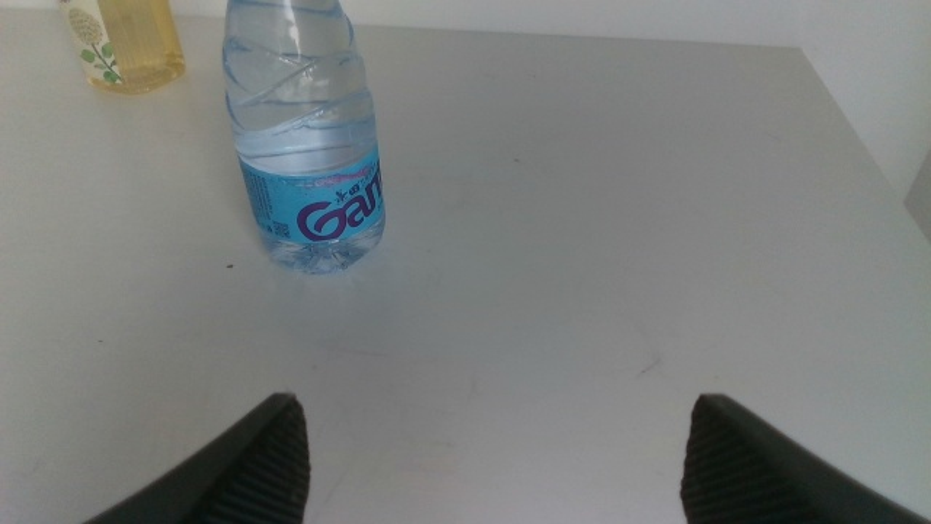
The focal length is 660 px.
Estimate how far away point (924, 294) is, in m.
0.337
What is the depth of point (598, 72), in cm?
54.2
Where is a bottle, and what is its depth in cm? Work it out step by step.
Position in the image: (298, 96)
Edge pixels: (234, 141), (374, 126)
Size in pixels = sqrt((374 - 234)^2 + (141 - 126)^2) = 141 px
True size ≈ 6.3 cm
Distance = focal length * true size / size in pixels = 660 * 6.3 / 141 = 29.5 cm
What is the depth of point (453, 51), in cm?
56.9
